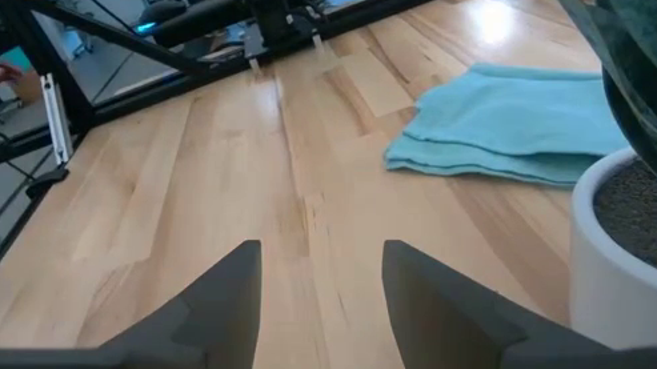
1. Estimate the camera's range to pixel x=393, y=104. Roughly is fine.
Pixel x=393, y=104 lies at roughly 0.46 m from the camera.
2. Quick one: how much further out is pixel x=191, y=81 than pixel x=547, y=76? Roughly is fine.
Subtracting the depth of pixel x=547, y=76 from that of pixel x=191, y=81 gives 0.30 m.
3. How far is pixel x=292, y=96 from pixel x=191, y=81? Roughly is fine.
The direct distance between pixel x=292, y=96 and pixel x=191, y=81 works out to 0.24 m.
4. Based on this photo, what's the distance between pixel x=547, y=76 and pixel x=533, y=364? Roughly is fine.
As the crow flies, pixel x=547, y=76 to pixel x=533, y=364 is 0.39 m.
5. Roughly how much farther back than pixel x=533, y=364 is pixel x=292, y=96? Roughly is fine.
The depth of pixel x=292, y=96 exceeds that of pixel x=533, y=364 by 0.50 m.
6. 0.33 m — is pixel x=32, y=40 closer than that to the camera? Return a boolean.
False
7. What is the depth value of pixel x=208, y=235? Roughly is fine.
Pixel x=208, y=235 appears at a camera distance of 0.36 m.
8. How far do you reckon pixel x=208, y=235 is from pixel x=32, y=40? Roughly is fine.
Measured in 3D, the distance from pixel x=208, y=235 to pixel x=32, y=40 is 0.50 m.
